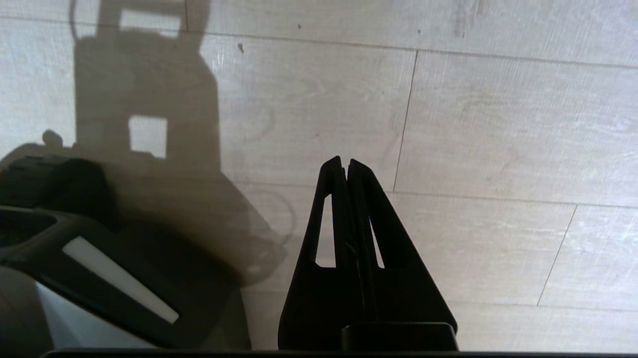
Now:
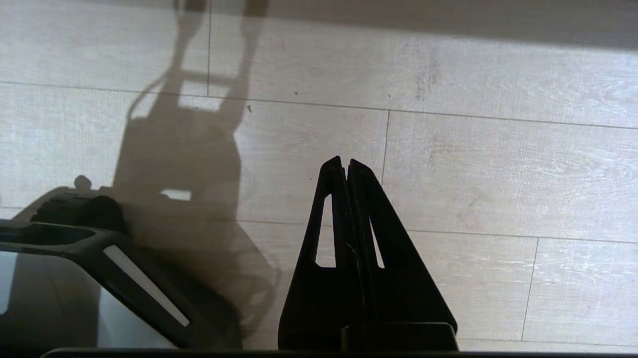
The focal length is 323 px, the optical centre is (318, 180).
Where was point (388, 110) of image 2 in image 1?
[416, 51]
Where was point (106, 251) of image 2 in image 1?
[66, 248]
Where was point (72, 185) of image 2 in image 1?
[40, 141]
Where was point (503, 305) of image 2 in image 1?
[523, 272]
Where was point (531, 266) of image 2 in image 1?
[563, 234]
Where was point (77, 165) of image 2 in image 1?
[41, 118]
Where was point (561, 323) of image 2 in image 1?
[584, 290]
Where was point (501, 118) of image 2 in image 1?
[560, 61]
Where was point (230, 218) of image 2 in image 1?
[225, 180]
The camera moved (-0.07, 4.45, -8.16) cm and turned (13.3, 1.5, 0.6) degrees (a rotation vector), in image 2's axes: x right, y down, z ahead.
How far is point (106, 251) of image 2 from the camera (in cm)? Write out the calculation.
Match in image 1: (66, 248)
Lens distortion: small
Without the rotation = (66, 248) rotated by (-13.3, -1.5, -0.6) degrees = (31, 338)
Disparity in y = 338 - 251 = 87 px
Pixels from centre = 338 - 180 = 158 px
Depth = (focal length * move down - pixels from centre * move ahead) / disparity = (323 * 4.45 - 158 * (-8.16)) / 87 = (1437.35 - (-1289.28)) / 87 = 2726.63 / 87 = 31.3 cm
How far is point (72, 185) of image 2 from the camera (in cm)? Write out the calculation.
Match in image 1: (40, 141)
Lens distortion: small
Without the rotation = (40, 141) rotated by (-13.3, -1.5, -0.6) degrees = (25, 219)
Disparity in x = 25 - 72 = -47 px
Pixels from centre = 25 - 318 = -293 px
Depth = (focal length * move right - pixels from centre * move ahead) / disparity = (323 * (-0.07) - (-293) * (-8.16)) / (-47) = (-22.61 - 2390.88) / (-47) = -2413.49 / (-47) = 51.4 cm
